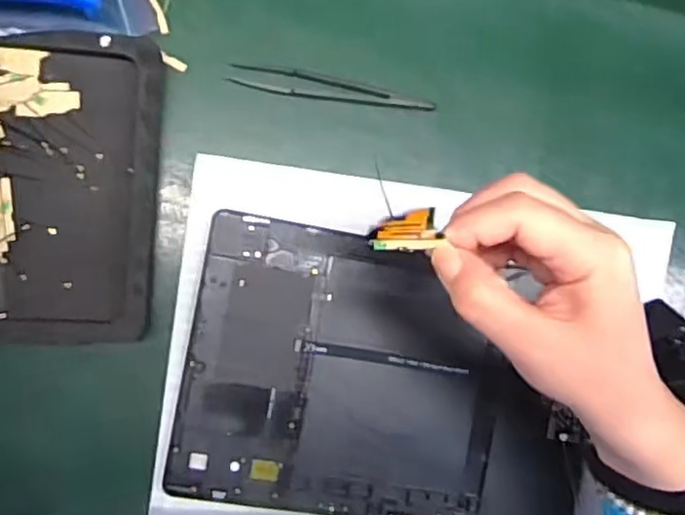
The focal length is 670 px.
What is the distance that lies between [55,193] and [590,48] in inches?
12.58

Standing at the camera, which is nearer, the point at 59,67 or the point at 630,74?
the point at 59,67

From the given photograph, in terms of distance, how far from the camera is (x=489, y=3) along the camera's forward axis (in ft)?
1.274

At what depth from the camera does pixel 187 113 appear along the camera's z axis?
360 millimetres

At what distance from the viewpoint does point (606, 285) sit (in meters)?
0.251

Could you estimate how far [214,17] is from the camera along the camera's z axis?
1.195 ft

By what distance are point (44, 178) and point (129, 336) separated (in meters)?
0.091

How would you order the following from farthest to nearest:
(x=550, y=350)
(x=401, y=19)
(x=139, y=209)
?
(x=401, y=19) > (x=139, y=209) > (x=550, y=350)

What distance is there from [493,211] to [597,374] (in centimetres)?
7.3

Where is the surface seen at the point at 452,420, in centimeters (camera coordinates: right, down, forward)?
(6.3, 9.4, 38.6)

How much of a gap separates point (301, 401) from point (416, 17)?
224 mm

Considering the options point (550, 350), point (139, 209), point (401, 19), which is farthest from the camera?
point (401, 19)

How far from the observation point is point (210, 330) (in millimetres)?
365

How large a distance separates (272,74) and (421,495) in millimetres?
249

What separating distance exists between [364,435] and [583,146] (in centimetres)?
21.4

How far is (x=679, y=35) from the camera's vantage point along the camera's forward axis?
1.371 feet

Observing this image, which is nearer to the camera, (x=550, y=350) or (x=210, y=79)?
(x=550, y=350)

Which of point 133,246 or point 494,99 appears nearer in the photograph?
point 133,246

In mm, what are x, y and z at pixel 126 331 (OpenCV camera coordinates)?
(-110, 38, 339)

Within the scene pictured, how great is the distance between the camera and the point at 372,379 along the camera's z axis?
377mm

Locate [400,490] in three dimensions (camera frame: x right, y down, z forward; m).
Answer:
(0.033, 0.131, 0.378)

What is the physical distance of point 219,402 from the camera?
0.366 meters

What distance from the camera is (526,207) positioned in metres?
0.257
